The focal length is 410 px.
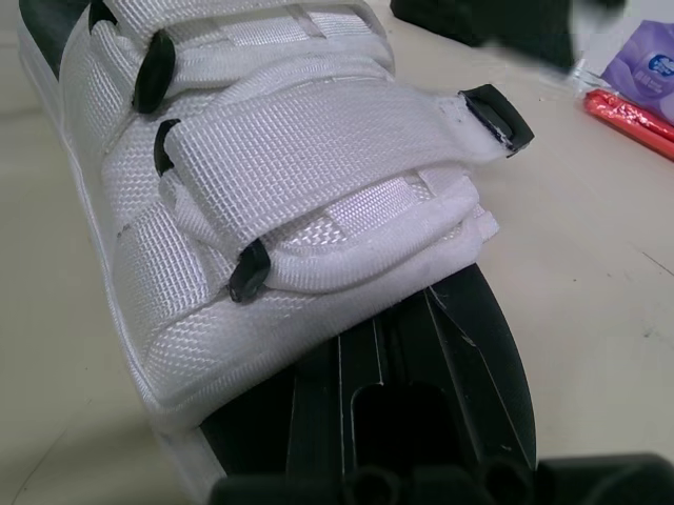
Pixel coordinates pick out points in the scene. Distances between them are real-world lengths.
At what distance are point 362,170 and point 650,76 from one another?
1.545 ft

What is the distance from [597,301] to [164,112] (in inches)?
7.30

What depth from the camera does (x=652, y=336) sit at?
0.564 feet

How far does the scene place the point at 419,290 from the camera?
7.6 cm

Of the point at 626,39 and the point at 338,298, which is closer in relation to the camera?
the point at 338,298

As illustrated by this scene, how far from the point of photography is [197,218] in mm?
72

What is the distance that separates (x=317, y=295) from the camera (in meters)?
0.07

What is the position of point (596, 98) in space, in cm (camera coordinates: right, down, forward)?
(26.8, -16.0, 41.1)

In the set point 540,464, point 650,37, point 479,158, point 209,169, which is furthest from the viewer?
point 650,37

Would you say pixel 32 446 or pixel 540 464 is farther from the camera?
pixel 32 446

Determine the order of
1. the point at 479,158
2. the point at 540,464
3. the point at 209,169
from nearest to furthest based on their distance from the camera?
the point at 540,464 → the point at 209,169 → the point at 479,158

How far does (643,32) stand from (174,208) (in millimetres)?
523

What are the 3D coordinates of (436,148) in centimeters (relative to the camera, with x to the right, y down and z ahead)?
(2.0, -2.1, 8.0)

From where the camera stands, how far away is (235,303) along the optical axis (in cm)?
6.8

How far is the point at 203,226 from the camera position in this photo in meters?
0.07

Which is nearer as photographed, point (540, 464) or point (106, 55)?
point (540, 464)

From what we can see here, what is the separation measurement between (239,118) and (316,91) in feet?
0.06

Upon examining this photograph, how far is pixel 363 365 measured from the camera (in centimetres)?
6.4

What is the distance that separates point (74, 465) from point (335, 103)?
0.306 feet

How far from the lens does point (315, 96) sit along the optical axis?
0.08 meters

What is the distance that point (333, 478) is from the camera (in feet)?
0.18

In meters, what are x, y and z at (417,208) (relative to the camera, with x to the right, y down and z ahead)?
(0.015, -0.008, 0.074)
